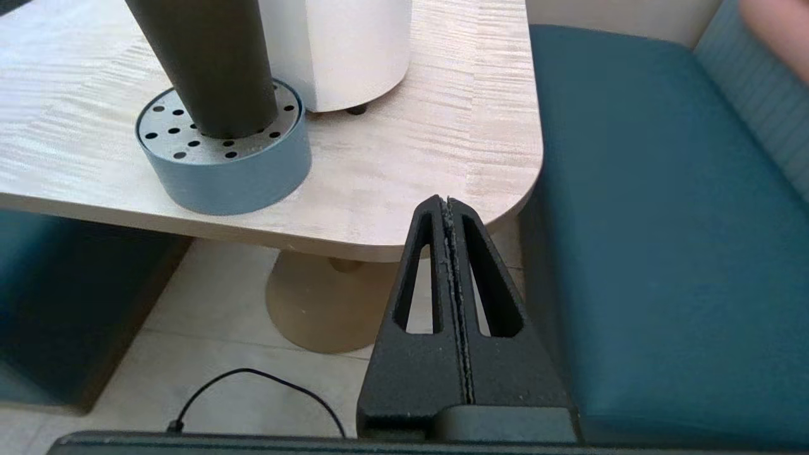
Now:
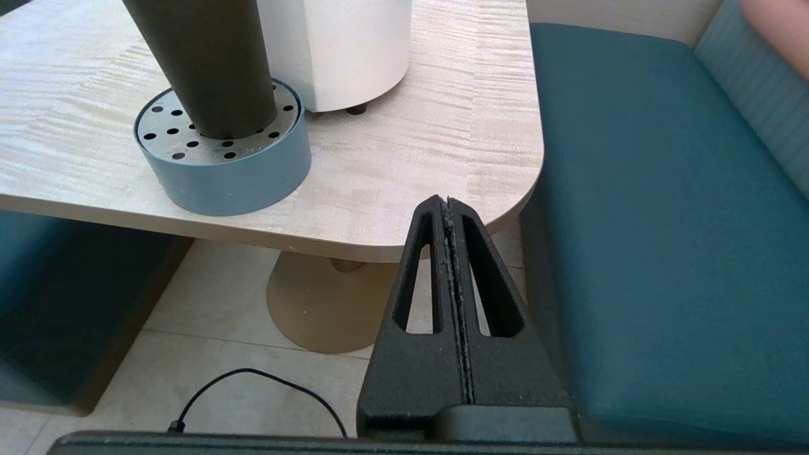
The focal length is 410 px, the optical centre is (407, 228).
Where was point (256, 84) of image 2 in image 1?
[257, 84]
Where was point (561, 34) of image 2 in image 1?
[560, 36]
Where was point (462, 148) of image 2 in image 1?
[462, 149]
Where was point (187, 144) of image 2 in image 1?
[188, 143]
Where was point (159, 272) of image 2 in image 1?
[158, 271]
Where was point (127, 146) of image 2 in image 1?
[128, 145]
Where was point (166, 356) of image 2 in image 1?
[165, 355]
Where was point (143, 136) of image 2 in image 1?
[144, 136]
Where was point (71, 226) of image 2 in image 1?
[70, 226]
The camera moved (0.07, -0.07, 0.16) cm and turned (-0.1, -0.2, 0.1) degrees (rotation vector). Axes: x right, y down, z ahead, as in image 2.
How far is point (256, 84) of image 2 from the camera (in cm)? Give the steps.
In image 1: (257, 84)
Lens distortion: small
Corrected for the turn = (257, 84) rotated by (0.1, 0.2, -0.1) degrees = (258, 84)
Shift in x = 258 - 256 = 2 px, too small to triangulate
Depth by eye ~ 27.8 cm
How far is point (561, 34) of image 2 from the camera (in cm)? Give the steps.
In image 1: (560, 36)
Lens distortion: small
Corrected for the turn = (560, 36) rotated by (0.1, 0.2, -0.1) degrees = (561, 35)
Shift in y = 35 - 34 = 1 px, too small to triangulate
Depth by eye ~ 118.6 cm
